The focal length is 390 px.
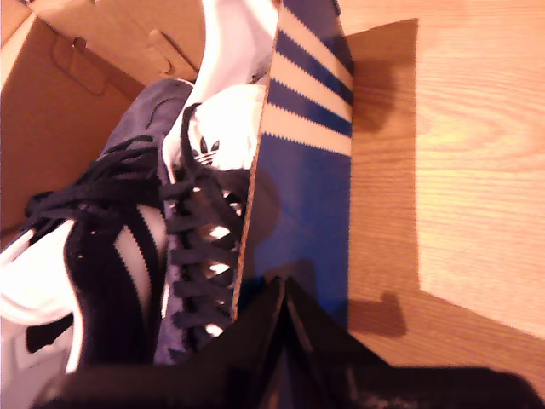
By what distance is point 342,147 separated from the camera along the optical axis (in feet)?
0.748

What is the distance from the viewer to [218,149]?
0.556ft

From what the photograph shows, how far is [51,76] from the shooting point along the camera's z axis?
258mm

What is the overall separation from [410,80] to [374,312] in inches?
6.12

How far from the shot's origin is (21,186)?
237 millimetres

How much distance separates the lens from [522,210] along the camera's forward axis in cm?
20.3

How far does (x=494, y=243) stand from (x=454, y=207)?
0.027m

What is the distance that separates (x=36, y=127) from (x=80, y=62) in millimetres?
63

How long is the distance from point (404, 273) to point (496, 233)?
0.169ft

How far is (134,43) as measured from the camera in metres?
0.268

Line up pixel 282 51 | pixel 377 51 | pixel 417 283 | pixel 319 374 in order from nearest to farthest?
pixel 319 374
pixel 282 51
pixel 417 283
pixel 377 51

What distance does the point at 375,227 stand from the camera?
0.230 metres

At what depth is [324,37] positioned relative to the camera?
202mm

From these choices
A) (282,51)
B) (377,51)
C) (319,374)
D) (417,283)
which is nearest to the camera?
(319,374)

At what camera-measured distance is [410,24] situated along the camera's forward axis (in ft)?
0.922

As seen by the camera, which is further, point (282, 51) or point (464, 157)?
point (464, 157)

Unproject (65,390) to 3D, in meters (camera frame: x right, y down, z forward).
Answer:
(-0.029, 0.026, 0.053)

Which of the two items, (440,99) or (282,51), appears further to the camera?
(440,99)

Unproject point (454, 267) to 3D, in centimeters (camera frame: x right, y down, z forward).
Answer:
(9.3, 3.3, 20.4)

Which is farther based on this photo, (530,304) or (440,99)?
(440,99)

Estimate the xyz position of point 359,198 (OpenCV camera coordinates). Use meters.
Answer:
(0.051, -0.004, 0.241)

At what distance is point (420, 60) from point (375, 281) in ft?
0.508

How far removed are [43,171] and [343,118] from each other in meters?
0.194
